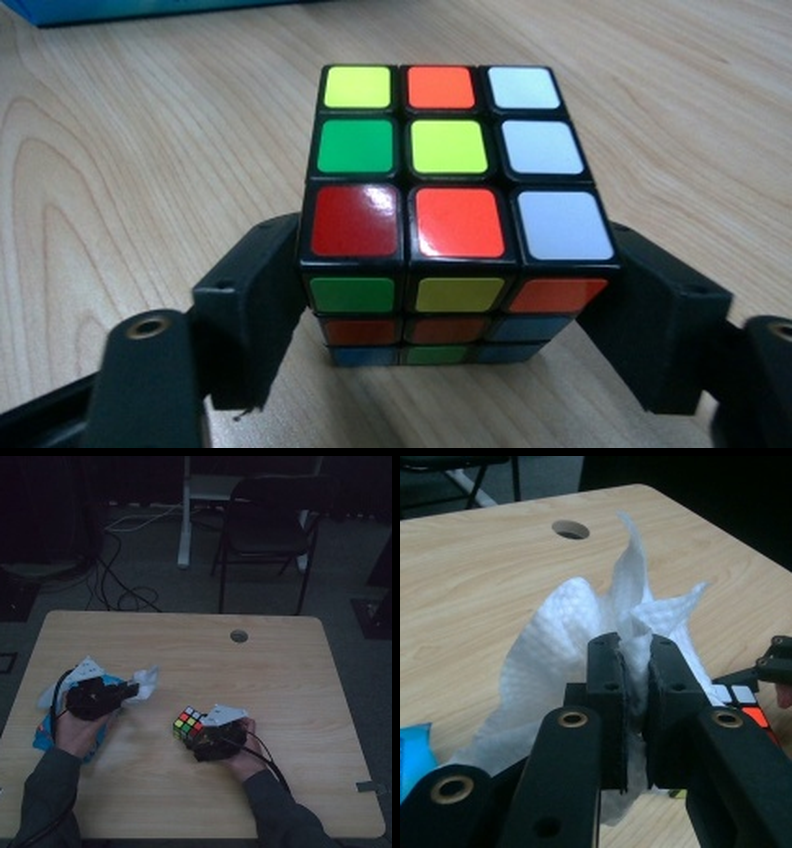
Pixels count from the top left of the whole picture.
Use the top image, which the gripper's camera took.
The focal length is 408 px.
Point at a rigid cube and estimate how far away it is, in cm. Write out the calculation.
Position in the image: (449, 200)
Opposite edges: (301, 215), (603, 215)
Span in pixels = 603 − 301 = 302 px
Physical span ≈ 4.7 cm
Distance from the camera = focal length × physical span ÷ span in pixels = 408 × 4.7 ÷ 302 = 6.3 cm
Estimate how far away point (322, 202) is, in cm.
6.4
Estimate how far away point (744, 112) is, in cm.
17.6
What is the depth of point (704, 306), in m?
0.06
